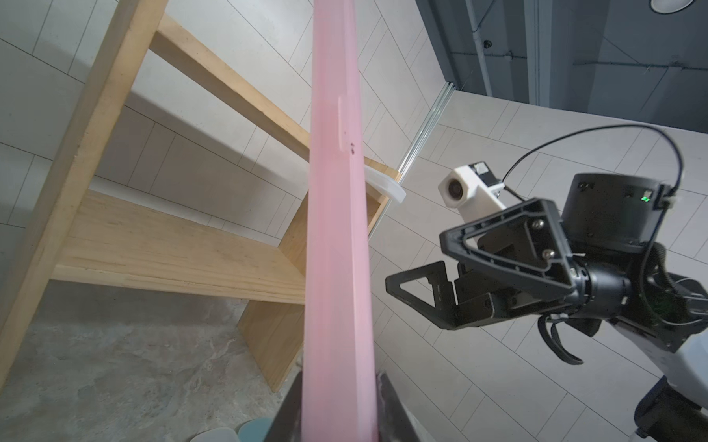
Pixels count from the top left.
Quick one: the surface at (110,436) or the surface at (621,212), which is farther out from the camera?
[A] the surface at (621,212)
[B] the surface at (110,436)
Answer: B
depth from camera for the surface at (220,394)
[A] 0.617 meters
[B] 0.429 meters
[C] 0.887 meters
[D] 0.298 meters
Answer: B
depth of the surface at (39,134)
[A] 0.404 meters
[B] 0.286 meters
[C] 0.143 meters
[D] 0.202 meters
Answer: A
From the surface at (542,388), how far is the surface at (220,394)?
[A] 1.140 meters
[B] 1.733 meters
[C] 0.750 meters
Answer: C
Which is farther from the spot the photo was taken from, the surface at (537,215) or the surface at (188,323)?
[A] the surface at (537,215)
[B] the surface at (188,323)
Answer: B
